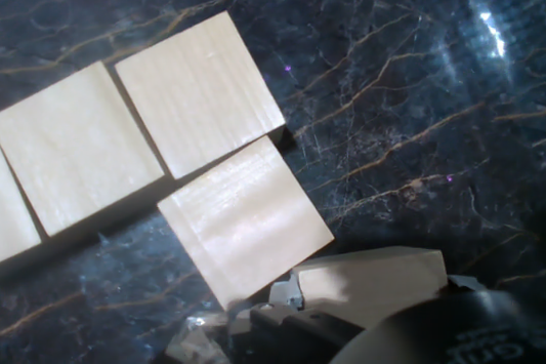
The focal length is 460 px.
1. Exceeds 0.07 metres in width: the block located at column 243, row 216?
no
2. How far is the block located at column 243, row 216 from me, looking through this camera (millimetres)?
213 millimetres or so.
